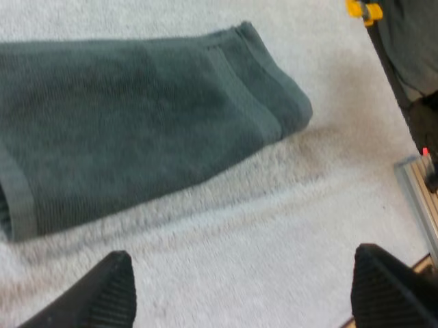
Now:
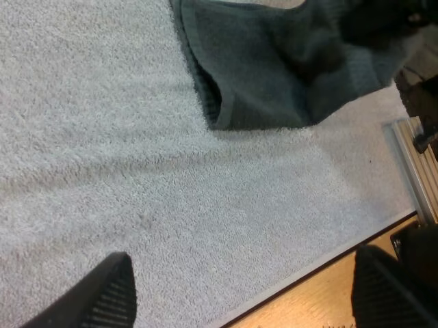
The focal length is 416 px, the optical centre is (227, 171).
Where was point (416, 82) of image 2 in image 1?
[416, 98]
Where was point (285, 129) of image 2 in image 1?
[299, 183]
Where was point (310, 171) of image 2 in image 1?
[325, 225]
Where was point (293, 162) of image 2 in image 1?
[308, 218]
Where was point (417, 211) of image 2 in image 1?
[430, 253]
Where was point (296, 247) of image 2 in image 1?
[315, 312]
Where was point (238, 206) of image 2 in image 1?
[255, 275]
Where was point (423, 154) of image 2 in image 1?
[435, 193]
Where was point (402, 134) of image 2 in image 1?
[415, 175]
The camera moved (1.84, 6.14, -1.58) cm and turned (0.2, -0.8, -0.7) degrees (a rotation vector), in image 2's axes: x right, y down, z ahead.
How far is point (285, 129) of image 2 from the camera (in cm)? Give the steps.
In image 1: (299, 183)
Lens distortion: small
Corrected for the turn = (299, 183) rotated by (-0.2, 0.8, 0.7) degrees = (305, 185)
Disparity in y = 185 - 129 = 56 px
Pixels from centre = 185 - 171 = 14 px
Depth = (focal length * move down - pixels from centre * move ahead) / disparity = (416 * 6.14 - 14 * (-1.58)) / 56 = (2554.24 - (-22.12)) / 56 = 2576.36 / 56 = 46.0 cm
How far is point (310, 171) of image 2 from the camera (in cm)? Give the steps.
In image 1: (325, 225)
Lens distortion: small
Corrected for the turn = (325, 225) rotated by (-0.2, 0.8, 0.7) degrees = (331, 228)
Disparity in y = 228 - 171 = 57 px
Pixels from centre = 228 - 171 = 57 px
Depth = (focal length * move down - pixels from centre * move ahead) / disparity = (416 * 6.14 - 57 * (-1.58)) / 57 = (2554.24 - (-90.06)) / 57 = 2644.3 / 57 = 46.4 cm
